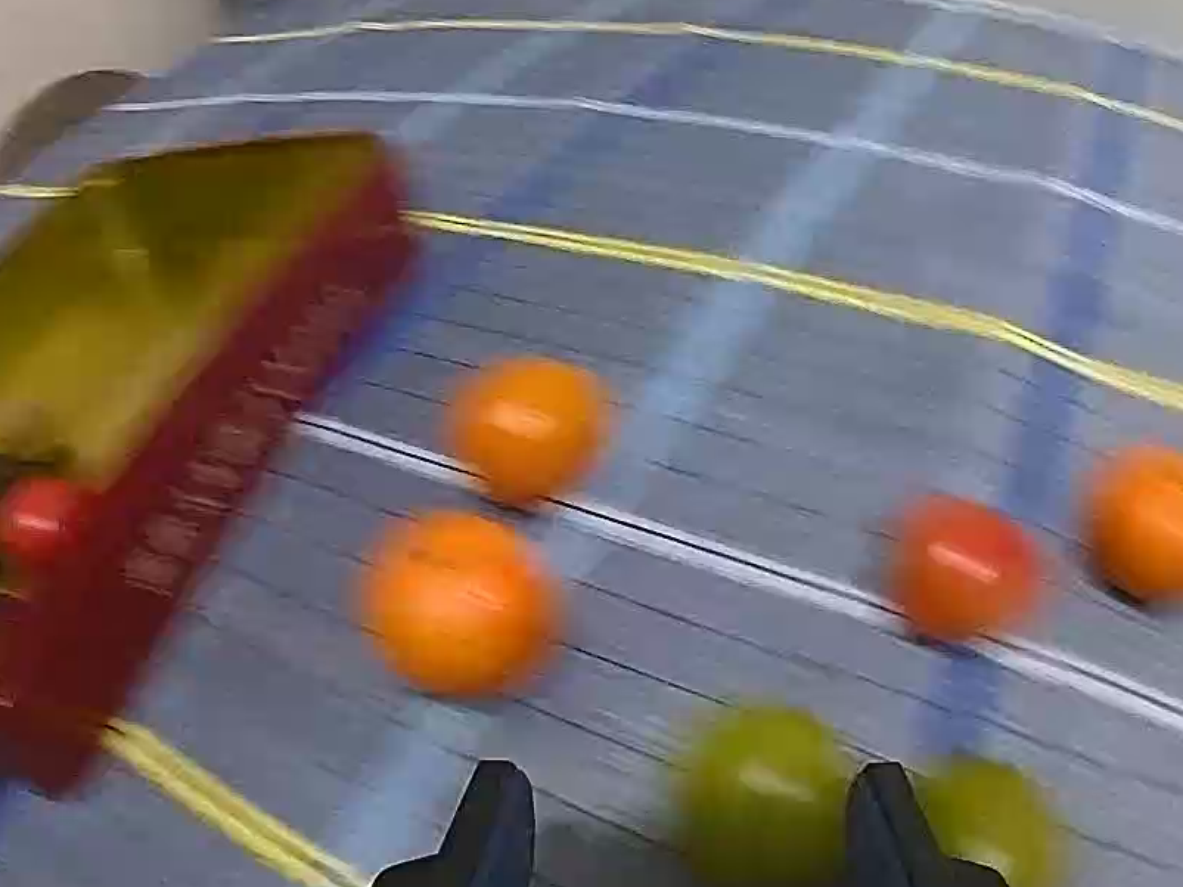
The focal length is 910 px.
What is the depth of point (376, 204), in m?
0.27
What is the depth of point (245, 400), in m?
0.23
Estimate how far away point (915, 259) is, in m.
0.29
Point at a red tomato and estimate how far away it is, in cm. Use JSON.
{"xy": [966, 571], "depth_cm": 18.1}
